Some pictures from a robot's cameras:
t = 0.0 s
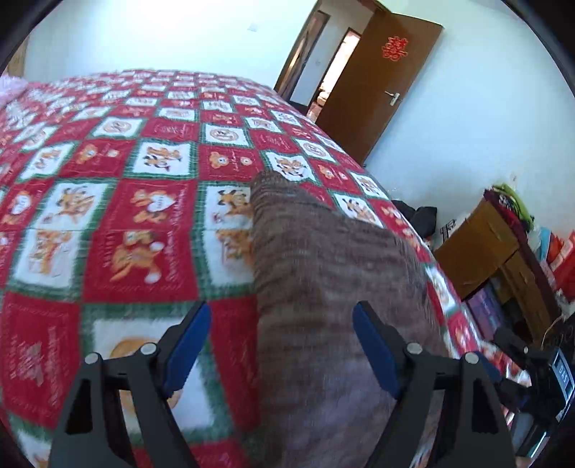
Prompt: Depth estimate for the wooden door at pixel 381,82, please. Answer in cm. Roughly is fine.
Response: about 156cm

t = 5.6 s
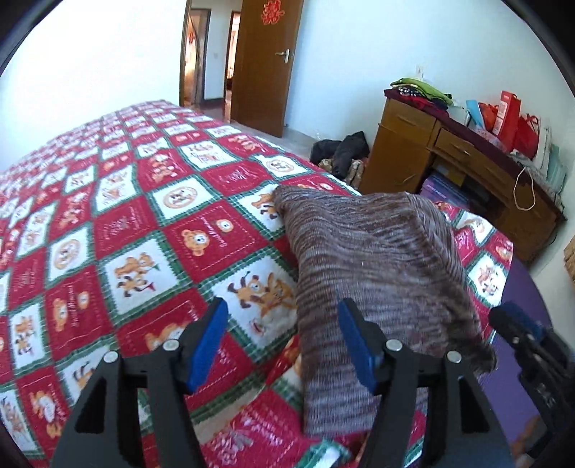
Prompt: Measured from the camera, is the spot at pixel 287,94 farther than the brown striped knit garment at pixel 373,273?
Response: yes

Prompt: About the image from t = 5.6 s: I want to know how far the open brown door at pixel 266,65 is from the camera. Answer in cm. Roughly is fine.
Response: about 175cm

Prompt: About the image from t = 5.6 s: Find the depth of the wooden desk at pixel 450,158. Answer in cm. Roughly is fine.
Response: about 78cm

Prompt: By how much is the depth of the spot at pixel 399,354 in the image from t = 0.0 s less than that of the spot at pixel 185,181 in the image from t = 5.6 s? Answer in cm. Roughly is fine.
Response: 25cm

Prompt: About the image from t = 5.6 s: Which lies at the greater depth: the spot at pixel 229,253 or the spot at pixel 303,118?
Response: the spot at pixel 303,118

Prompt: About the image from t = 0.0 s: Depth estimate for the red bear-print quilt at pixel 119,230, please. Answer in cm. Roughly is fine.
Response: about 15cm

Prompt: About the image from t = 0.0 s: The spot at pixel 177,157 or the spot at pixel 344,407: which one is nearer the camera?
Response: the spot at pixel 344,407

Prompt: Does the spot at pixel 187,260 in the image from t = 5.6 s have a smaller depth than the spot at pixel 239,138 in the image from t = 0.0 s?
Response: yes

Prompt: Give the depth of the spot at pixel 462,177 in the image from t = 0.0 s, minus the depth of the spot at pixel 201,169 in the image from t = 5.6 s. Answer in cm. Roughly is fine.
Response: 84cm

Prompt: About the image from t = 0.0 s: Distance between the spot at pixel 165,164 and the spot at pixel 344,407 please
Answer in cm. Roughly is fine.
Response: about 30cm

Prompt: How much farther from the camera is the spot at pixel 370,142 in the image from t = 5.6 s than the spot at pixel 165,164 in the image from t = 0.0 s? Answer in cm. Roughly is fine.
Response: 134cm

